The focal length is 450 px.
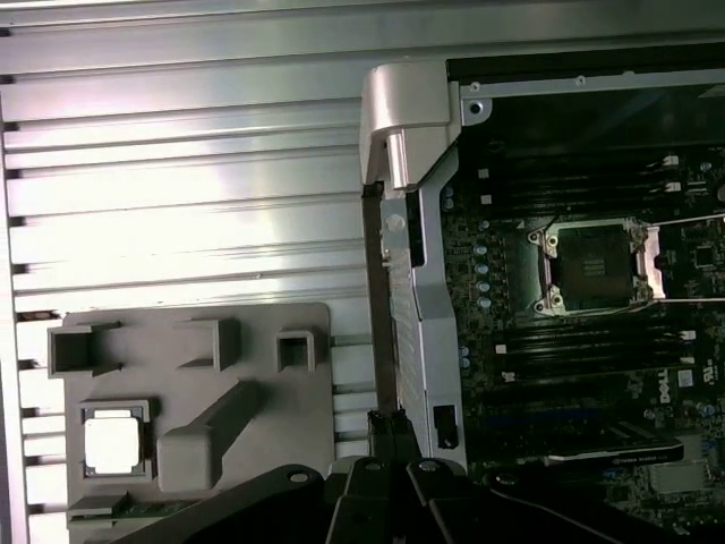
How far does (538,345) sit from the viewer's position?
35.3 centimetres

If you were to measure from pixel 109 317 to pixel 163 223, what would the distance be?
88mm

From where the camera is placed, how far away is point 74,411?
1.186ft

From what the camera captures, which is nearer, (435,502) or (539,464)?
(435,502)

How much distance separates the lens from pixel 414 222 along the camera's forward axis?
0.220m

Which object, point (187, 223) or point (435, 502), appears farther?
point (187, 223)

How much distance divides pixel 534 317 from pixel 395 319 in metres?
0.116

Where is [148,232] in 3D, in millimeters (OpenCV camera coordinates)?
(-176, -40, 371)

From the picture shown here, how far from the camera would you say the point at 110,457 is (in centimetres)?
34.8

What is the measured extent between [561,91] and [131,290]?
341 mm

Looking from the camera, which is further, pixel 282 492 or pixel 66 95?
pixel 66 95

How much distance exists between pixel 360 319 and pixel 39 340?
0.268m

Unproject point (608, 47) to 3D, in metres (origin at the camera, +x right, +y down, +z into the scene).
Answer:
(0.208, -0.196, 0.372)

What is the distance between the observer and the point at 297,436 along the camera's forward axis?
1.197 ft

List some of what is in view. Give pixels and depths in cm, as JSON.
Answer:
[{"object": "grey fixture plate", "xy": [307, 453], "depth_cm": 36.5}, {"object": "cpu", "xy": [113, 443], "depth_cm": 34.8}]

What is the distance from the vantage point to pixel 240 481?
0.364 metres

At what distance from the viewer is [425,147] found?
0.208 m

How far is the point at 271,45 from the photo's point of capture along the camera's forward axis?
37.3 centimetres
